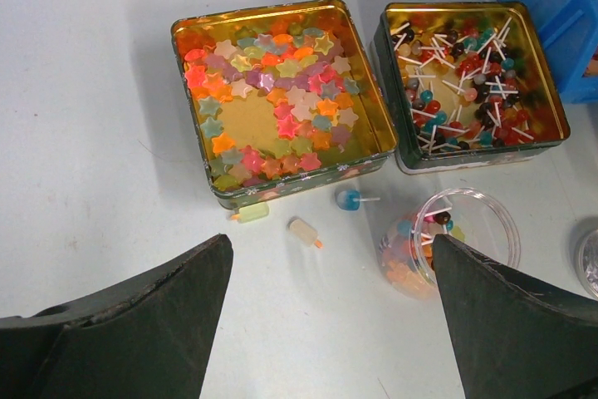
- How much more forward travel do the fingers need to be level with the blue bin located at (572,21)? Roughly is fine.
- 28 centimeters.
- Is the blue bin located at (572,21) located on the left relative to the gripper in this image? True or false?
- False.
